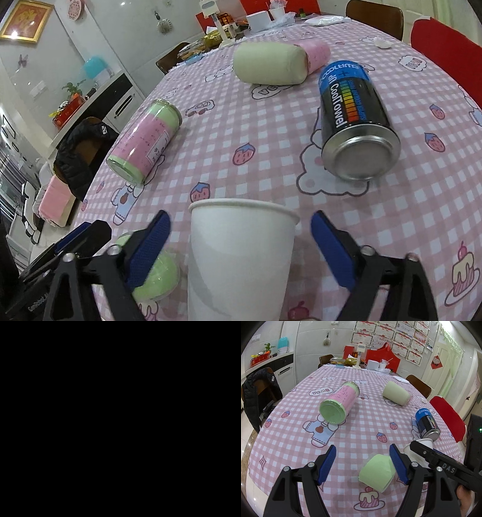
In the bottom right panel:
From the camera, how far is the table near <286, 441> (mm)? Just the number.
Answer:
151
What is the depth value of the green paper cup near <377, 473> (mm)? Just the number.
Answer:
111
What distance is the point at <341, 478> from the camera at (mm)? Just the number.
Answer:
137
